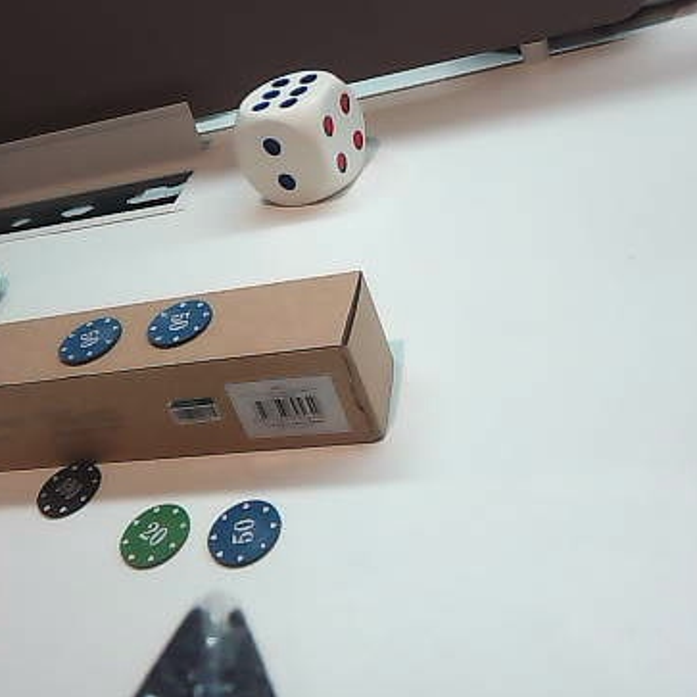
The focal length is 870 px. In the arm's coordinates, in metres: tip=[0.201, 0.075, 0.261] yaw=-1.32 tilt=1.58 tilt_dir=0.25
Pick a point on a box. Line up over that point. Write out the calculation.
Box: pixel (288, 369)
Where the gripper would land: below the image
Gap right in the image: about -0.066 m
Gap up in the image: about 0.293 m
Image right, in the arm's axes = (cos(yaw), sin(yaw)) = (cos(-1.32), sin(-1.32)) = (0.248, -0.969)
Image up, in the arm's axes = (-sin(yaw), cos(yaw)) = (0.969, 0.248)
Move = gap right * image right + gap up * image up = -0.066 * (0.248, -0.969) + 0.293 * (0.969, 0.248) = (0.268, 0.137) m
Goal = tip + move = (0.201, 0.075) + (0.268, 0.137) = (0.469, 0.212) m
Length of the move = sqrt(0.268^2 + 0.137^2) = 0.301 m
Lined up already (within 0.02 m)? 0.301 >= 0.02, so no
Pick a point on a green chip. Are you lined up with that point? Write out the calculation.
Green chip: pixel (156, 534)
Where the gripper would land: below the image
Gap right in the image: about -0.159 m
Gap up in the image: about 0.257 m
Image right, in the arm's axes = (cos(yaw), sin(yaw)) = (cos(-1.32), sin(-1.32)) = (0.248, -0.969)
Image up, in the arm's axes = (-sin(yaw), cos(yaw)) = (0.969, 0.248)
Move = gap right * image right + gap up * image up = -0.159 * (0.248, -0.969) + 0.257 * (0.969, 0.248) = (0.210, 0.218) m
Goal = tip + move = (0.201, 0.075) + (0.210, 0.218) = (0.411, 0.293) m
Length of the move = sqrt(0.210^2 + 0.218^2) = 0.303 m
Lined up (within 0.02 m)? 0.303 >= 0.02, so no
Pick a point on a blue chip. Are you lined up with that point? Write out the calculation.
Blue chip: pixel (244, 532)
Where the gripper would land: below the image
Gap right in the image: about -0.108 m
Gap up in the image: about 0.243 m
Image right, in the arm's axes = (cos(yaw), sin(yaw)) = (cos(-1.32), sin(-1.32)) = (0.248, -0.969)
Image up, in the arm's axes = (-sin(yaw), cos(yaw)) = (0.969, 0.248)
Move = gap right * image right + gap up * image up = -0.108 * (0.248, -0.969) + 0.243 * (0.969, 0.248) = (0.209, 0.165) m
Goal = tip + move = (0.201, 0.075) + (0.209, 0.165) = (0.410, 0.240) m
Length of the move = sqrt(0.209^2 + 0.165^2) = 0.266 m
Lined up (within 0.02 m)? 0.266 >= 0.02, so no
